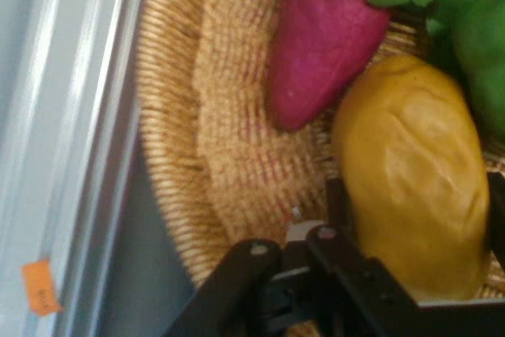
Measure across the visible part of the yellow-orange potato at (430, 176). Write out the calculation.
Actual size ≈ 4.1 cm
Edges: (349, 199), (485, 162)
Size in the image = √((485 − 349)² + (199 − 162)²) = 141 px
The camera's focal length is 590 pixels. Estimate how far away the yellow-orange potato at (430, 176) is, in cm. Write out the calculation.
Depth = focal length × actual size ÷ size in the image = 590 × 4.1 ÷ 141 = 17.2 cm
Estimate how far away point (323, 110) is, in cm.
24.0
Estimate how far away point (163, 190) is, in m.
0.195
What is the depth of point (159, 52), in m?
0.203
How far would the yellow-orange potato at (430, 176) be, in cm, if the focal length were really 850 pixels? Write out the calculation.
Depth = focal length × actual size ÷ size in the image = 850 × 4.1 ÷ 141 = 24.7 cm
